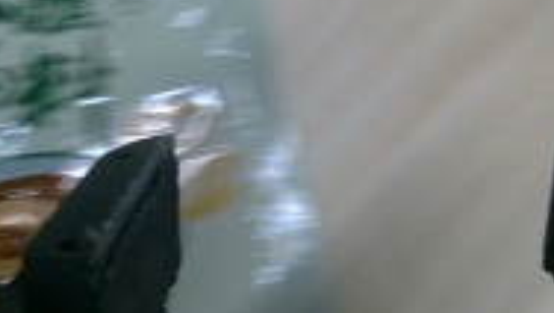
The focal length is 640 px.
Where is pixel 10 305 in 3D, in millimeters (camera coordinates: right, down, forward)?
(-27, 15, 66)

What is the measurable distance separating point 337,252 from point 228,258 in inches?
1.02

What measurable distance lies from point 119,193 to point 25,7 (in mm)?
108

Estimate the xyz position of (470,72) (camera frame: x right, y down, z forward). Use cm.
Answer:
(5.3, -2.3, 17.1)

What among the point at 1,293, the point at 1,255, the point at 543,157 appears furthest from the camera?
the point at 543,157

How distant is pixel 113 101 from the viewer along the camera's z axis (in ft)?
0.53

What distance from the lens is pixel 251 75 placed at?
0.17m

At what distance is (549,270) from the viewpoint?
96mm

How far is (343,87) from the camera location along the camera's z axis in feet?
0.55

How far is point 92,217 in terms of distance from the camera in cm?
7.5

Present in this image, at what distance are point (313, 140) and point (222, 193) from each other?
0.089 feet

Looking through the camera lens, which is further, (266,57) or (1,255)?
(266,57)

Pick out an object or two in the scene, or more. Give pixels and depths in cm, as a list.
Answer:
- green-and-white food packet (25, 143): 15.3 cm

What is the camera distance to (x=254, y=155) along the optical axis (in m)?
0.16

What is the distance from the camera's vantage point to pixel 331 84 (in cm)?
16.9

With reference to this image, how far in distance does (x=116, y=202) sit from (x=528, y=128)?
12.2cm

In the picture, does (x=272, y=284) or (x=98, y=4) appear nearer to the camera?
(x=272, y=284)

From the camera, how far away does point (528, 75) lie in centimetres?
17.1
